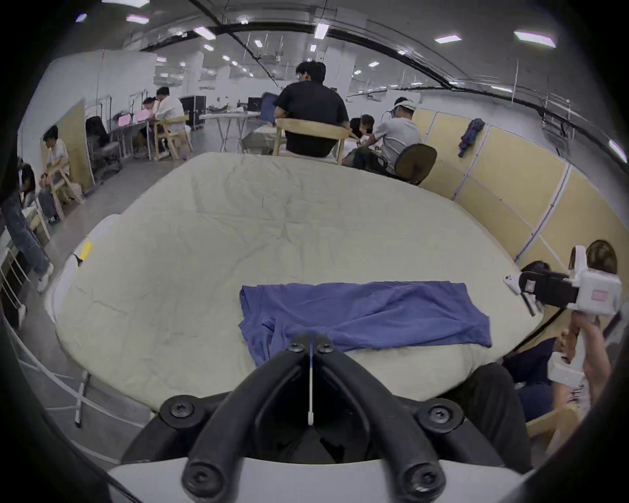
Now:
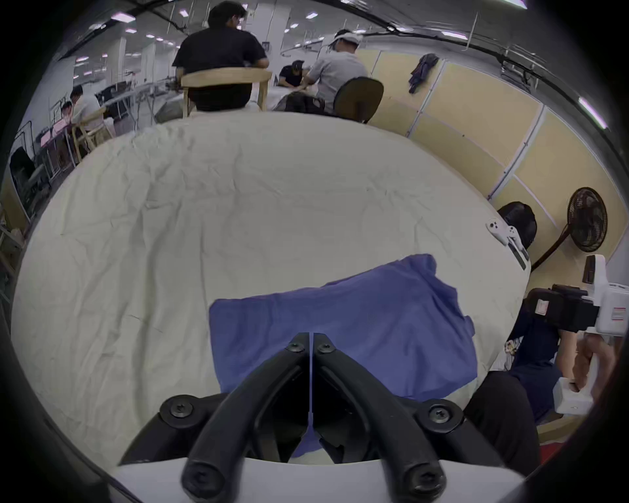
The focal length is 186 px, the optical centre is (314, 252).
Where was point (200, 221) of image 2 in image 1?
[330, 239]
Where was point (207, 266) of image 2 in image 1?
[339, 263]
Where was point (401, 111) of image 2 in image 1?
[450, 174]
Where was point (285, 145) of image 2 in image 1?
[368, 203]
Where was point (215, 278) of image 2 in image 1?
[344, 269]
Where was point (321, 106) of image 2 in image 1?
[384, 165]
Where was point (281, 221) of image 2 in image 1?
[373, 250]
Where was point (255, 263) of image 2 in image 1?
[363, 267]
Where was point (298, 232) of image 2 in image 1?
[382, 257]
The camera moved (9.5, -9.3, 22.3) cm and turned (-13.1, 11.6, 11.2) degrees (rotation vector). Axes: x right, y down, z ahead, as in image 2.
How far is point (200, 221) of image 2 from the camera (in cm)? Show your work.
Same point in image 1: (330, 239)
Lens distortion: too large to triangulate
Depth by eye ≈ 23.9 cm
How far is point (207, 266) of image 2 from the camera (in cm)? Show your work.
Same point in image 1: (339, 263)
Lens distortion: too large to triangulate
Depth by eye ≈ 20.2 cm
